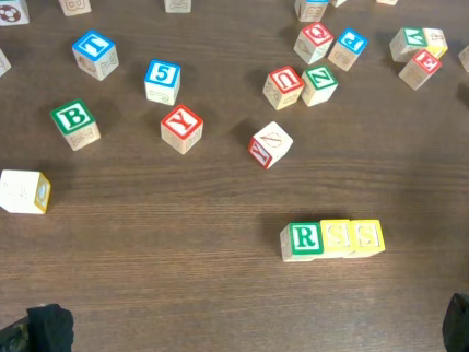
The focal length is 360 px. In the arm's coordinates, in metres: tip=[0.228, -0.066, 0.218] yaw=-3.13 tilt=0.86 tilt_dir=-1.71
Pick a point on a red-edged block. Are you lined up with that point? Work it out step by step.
Red-edged block: at (284, 77)
Spot straight below the gripper: (199, 335)
Gap right in the image ~ 0.074 m
Gap up in the image ~ 0.263 m
Image right, in the arm's axes = (cos(yaw), sin(yaw)) = (cos(-3.13), sin(-3.13)) = (-1.000, -0.012)
Image up, in the arm's axes = (-sin(yaw), cos(yaw)) = (0.012, -1.000)
Move = gap right * image right + gap up * image up = 0.074 * (-1.000, -0.012) + 0.263 * (0.012, -1.000) = (-0.071, -0.264) m
Goal = tip + move = (0.228, -0.066) + (-0.071, -0.264) = (0.157, -0.330) m
Distance to move = sqrt((-0.071)**2 + (-0.264)**2) = 0.273 m
Lined up (within 0.02 m)? 0.273 >= 0.02, so no
